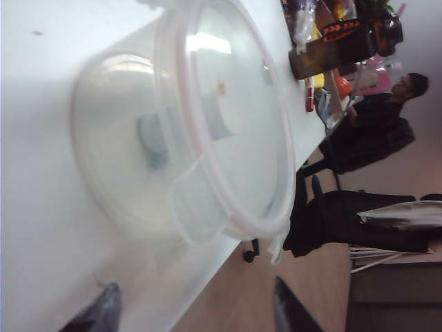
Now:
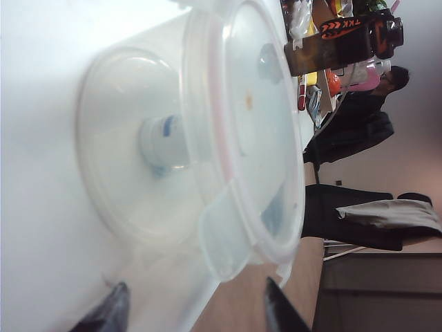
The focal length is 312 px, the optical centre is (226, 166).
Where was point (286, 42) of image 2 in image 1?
[291, 48]
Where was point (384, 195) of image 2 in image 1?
[406, 197]
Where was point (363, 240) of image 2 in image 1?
[387, 244]
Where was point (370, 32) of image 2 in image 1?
[370, 31]
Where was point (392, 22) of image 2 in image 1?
[391, 21]
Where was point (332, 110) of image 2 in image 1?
[342, 111]
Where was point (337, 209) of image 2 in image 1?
[358, 213]
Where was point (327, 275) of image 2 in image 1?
[355, 288]
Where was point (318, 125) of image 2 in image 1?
[329, 127]
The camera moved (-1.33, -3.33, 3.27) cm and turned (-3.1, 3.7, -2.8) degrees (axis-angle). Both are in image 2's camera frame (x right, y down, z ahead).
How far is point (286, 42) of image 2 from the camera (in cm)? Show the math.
In image 1: (291, 48)
Lens distortion: small
Without the rotation = (291, 48) rotated by (3.1, -3.7, 2.8) degrees = (278, 33)
Shift in y = 33 − 42 = -9 px, too small to triangulate
Estimated depth ≈ 68.7 cm
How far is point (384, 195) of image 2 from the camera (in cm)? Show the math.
In image 1: (406, 197)
Lens distortion: small
Without the rotation = (406, 197) rotated by (3.1, -3.7, 2.8) degrees = (378, 187)
Shift in y = 187 − 195 = -8 px, too small to triangulate
Estimated depth ≈ 159.5 cm
